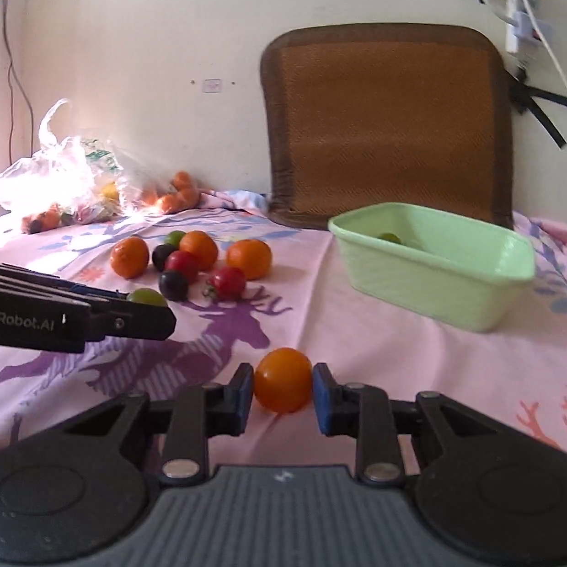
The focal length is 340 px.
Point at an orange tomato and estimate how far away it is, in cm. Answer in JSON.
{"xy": [283, 381], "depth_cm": 13.2}
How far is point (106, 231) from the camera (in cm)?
42.9
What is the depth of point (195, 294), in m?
0.27
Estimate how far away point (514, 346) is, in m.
0.20
